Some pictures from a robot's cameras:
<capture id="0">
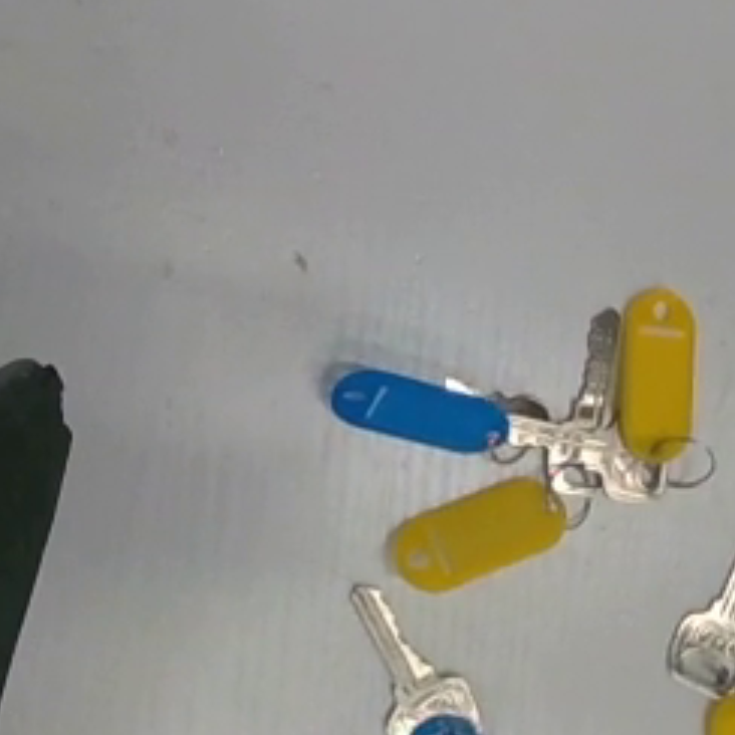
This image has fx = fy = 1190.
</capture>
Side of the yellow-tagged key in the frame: right.
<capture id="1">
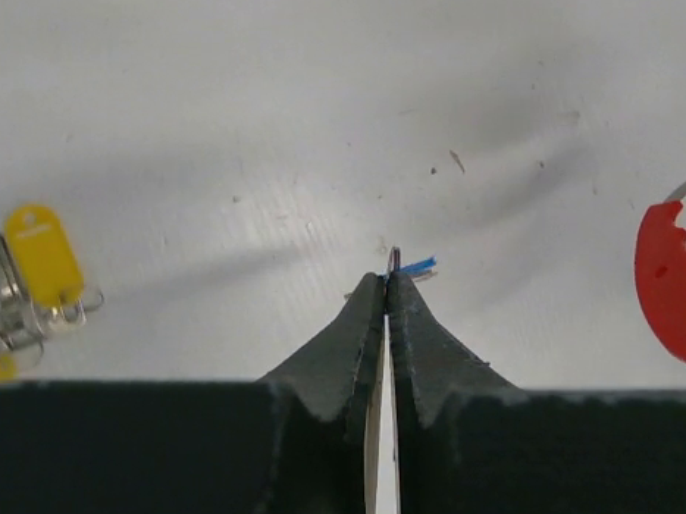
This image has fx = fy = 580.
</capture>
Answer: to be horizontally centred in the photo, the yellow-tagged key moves right.
